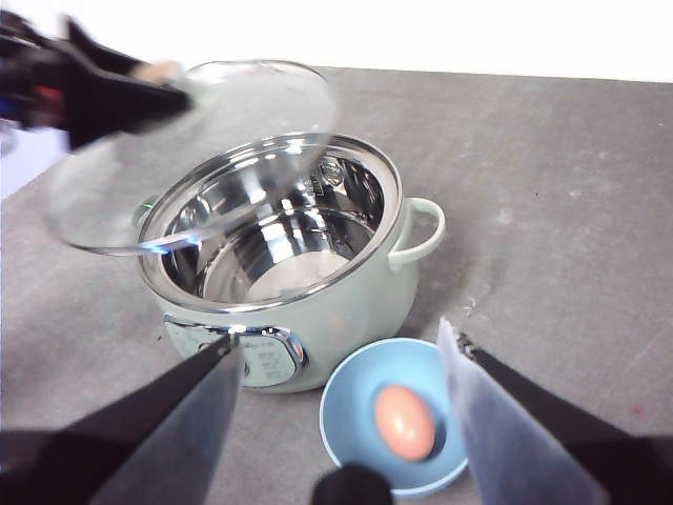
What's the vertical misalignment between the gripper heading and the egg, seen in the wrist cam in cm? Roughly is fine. down: 18
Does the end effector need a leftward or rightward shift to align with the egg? right
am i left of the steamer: no
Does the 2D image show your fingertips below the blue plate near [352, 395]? no
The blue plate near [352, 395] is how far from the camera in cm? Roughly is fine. 39
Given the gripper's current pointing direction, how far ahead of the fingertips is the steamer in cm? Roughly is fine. 19
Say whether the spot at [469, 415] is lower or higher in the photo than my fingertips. lower
